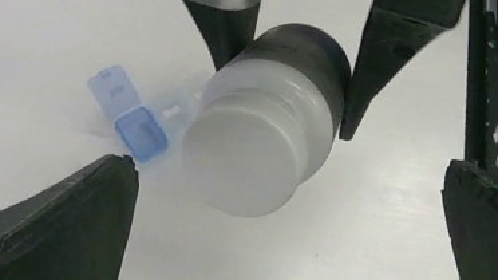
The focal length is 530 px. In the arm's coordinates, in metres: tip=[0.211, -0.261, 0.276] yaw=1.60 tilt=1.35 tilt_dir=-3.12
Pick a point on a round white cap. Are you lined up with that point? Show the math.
Round white cap: pixel (244, 144)
Spot straight below the gripper: (287, 184)
Offset right in the image ≈ -0.014 m
Offset up in the image ≈ 0.010 m
Image right, in the arm's axes = (cos(yaw), sin(yaw)) = (cos(1.60), sin(1.60)) = (-0.029, 1.000)
Image up, in the arm's axes = (-sin(yaw), cos(yaw)) = (-1.000, -0.029)
Move = offset right × image right + offset up × image up = -0.014 × (-0.029, 1.000) + 0.010 × (-1.000, -0.029) = (-0.010, -0.014) m
New position = tip + move = (0.211, -0.261) + (-0.010, -0.014) = (0.201, -0.275) m
Length of the move = √((-0.010)² + (-0.014)²) = 0.017 m
Lined up (within 0.02 m)? 0.017 < 0.02, so yes
